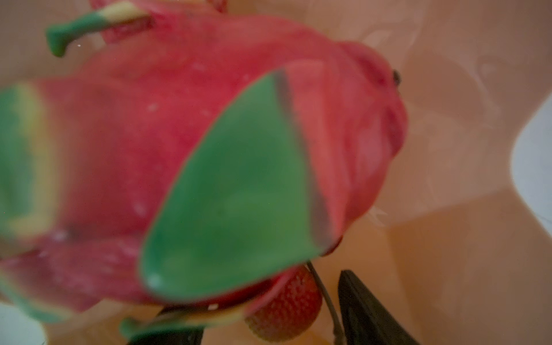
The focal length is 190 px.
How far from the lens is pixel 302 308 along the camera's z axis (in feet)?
0.247

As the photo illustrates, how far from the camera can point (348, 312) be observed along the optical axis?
83mm

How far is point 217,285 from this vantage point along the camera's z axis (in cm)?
6.7

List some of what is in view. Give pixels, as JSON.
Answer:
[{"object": "dragon fruit", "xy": [179, 134]}]

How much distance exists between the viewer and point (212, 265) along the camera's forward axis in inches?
2.70

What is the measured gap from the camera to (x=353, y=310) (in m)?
0.078

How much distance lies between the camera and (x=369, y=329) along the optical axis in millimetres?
67

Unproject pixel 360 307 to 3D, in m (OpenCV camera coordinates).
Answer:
(0.032, 0.047, 0.071)

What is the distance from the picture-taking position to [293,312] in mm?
76

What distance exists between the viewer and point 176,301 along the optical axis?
0.218ft
